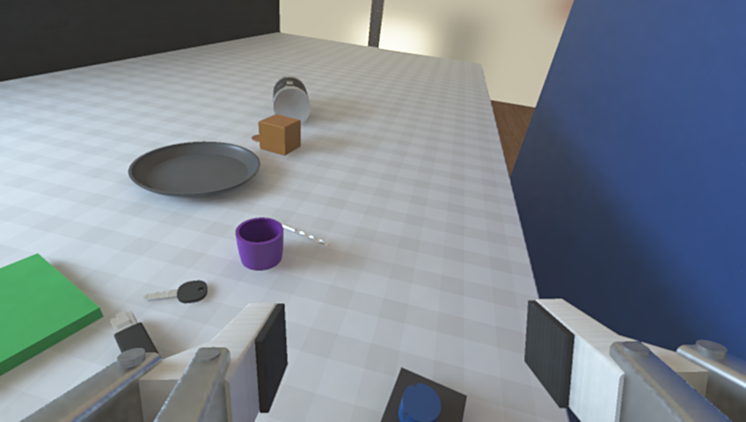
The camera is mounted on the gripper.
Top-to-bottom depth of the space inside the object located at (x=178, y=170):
1.1 cm
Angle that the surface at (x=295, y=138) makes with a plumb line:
0°
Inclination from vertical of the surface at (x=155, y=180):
90°
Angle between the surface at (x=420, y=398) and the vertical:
90°
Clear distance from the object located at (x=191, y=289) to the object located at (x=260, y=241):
3.1 cm
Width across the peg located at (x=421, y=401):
2.0 cm
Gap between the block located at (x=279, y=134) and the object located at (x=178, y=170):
3.2 cm
